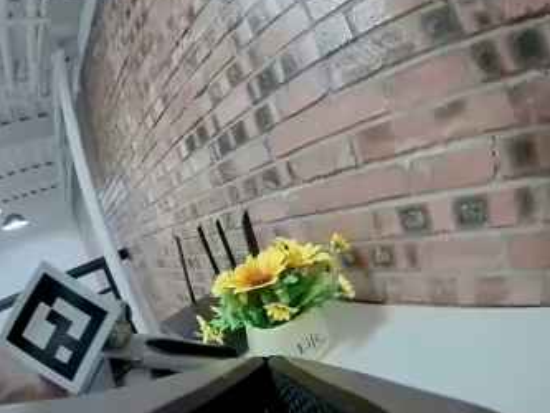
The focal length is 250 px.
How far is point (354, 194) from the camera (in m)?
0.392
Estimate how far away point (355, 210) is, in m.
0.400
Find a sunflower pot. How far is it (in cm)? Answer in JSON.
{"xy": [304, 336], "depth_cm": 32.5}
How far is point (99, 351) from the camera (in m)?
0.132
